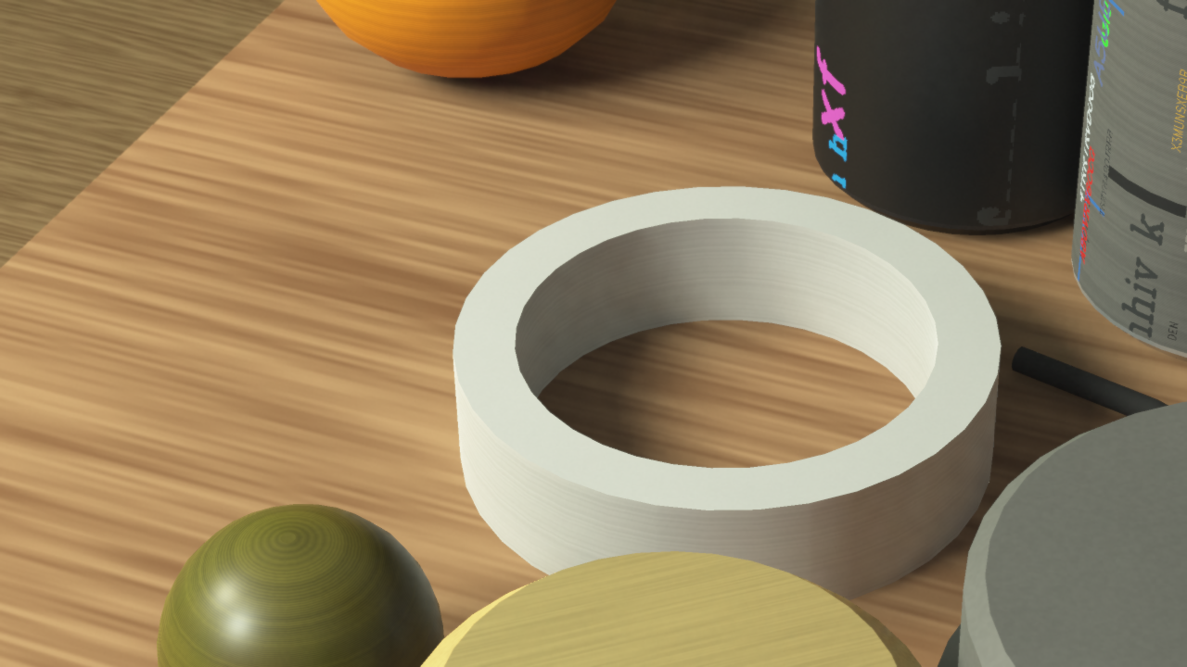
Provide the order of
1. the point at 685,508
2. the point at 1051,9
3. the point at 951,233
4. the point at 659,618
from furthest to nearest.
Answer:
the point at 951,233, the point at 1051,9, the point at 685,508, the point at 659,618

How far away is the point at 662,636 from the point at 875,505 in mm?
198

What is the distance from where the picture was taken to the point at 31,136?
1864mm

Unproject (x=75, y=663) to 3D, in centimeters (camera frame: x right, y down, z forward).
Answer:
(-8.8, 5.6, 46.0)

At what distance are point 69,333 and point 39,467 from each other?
4.2 centimetres

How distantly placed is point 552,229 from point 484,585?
0.08 meters

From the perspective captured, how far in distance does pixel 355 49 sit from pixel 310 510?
8.71 inches

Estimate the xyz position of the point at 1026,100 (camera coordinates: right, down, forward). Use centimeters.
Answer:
(8.5, -4.6, 53.3)

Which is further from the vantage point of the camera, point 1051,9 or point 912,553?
point 1051,9

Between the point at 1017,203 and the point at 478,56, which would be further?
the point at 478,56

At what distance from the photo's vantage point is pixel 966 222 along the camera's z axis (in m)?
0.55

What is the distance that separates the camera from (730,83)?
0.61 meters

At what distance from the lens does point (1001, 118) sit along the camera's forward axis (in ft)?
1.75

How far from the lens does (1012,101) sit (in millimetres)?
532

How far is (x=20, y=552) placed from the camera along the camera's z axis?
1.588 ft

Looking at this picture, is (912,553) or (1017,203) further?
(1017,203)

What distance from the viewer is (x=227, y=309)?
0.54 m

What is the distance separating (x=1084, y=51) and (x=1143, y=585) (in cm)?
28.3

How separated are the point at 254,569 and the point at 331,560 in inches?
0.46

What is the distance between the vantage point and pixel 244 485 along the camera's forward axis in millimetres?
497

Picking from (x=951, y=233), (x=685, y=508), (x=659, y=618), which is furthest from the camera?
(x=951, y=233)

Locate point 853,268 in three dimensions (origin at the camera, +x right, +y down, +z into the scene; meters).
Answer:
(0.049, -0.012, 0.515)

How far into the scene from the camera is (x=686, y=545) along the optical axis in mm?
456
